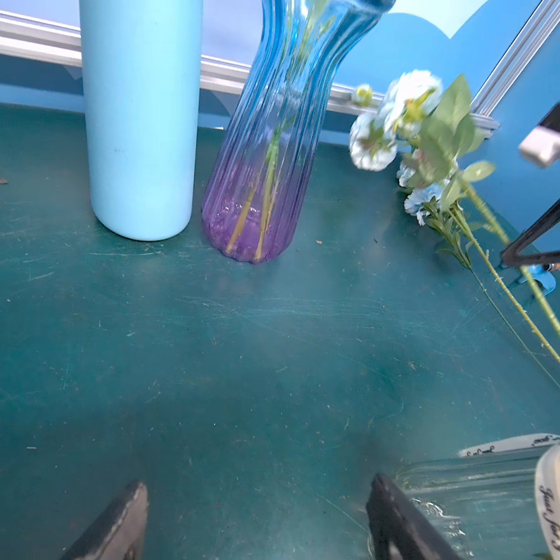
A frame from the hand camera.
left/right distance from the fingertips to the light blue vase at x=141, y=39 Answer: 0.073 m to the left
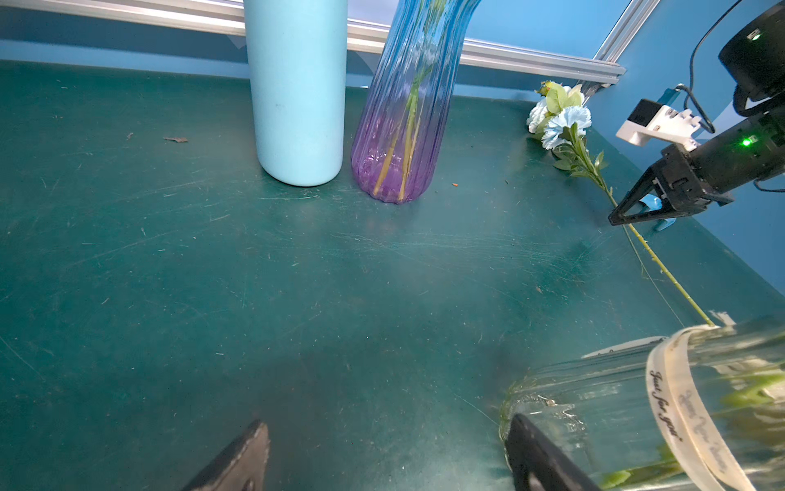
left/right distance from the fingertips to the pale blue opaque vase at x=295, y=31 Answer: 0.069 m to the left
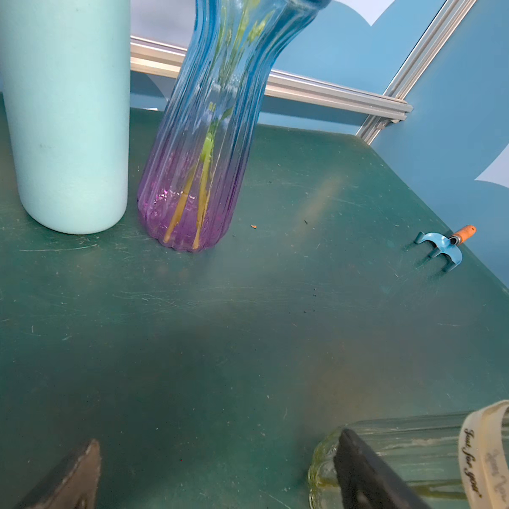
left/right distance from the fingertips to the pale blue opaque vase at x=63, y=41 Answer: 0.087 m to the left
